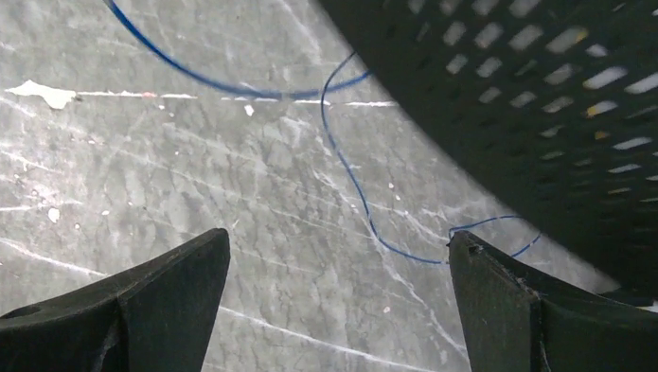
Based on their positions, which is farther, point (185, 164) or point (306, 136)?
point (306, 136)

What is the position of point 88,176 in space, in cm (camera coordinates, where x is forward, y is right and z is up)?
(27.6, -15.6, 0.6)

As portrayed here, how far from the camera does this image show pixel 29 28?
0.294 meters

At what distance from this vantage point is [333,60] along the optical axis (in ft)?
1.116

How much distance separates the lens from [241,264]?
28.1cm

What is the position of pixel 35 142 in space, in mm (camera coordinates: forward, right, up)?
(275, -189, 28)

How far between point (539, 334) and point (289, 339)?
223 millimetres

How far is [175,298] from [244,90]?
234mm

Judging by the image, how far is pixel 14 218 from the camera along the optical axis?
261 mm

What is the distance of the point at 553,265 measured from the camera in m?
0.333

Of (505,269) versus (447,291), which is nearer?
(505,269)

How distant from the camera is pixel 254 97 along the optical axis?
1.036 ft

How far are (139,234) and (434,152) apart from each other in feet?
0.745

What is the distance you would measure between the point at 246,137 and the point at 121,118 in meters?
0.084

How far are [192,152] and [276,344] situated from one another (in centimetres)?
14.3

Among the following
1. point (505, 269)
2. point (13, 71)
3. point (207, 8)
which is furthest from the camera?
point (207, 8)

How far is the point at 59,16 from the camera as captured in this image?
301 millimetres

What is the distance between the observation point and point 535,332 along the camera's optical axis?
7.7 cm

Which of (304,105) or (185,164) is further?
(304,105)

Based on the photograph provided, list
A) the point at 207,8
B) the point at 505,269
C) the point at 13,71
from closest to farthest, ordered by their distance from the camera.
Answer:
1. the point at 505,269
2. the point at 13,71
3. the point at 207,8

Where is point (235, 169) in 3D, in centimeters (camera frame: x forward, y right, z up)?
(29.8, -6.6, 1.1)

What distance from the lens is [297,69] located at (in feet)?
1.085

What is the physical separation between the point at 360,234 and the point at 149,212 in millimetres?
146
